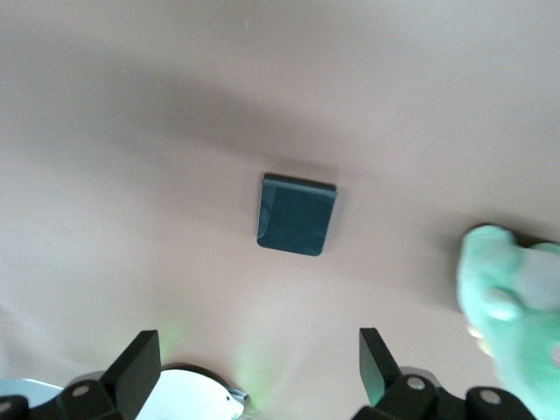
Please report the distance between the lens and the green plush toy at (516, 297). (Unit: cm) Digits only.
25.6
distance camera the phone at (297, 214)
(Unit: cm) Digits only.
33.3
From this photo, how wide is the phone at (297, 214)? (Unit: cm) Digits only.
7.0
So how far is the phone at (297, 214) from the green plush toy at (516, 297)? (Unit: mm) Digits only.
192
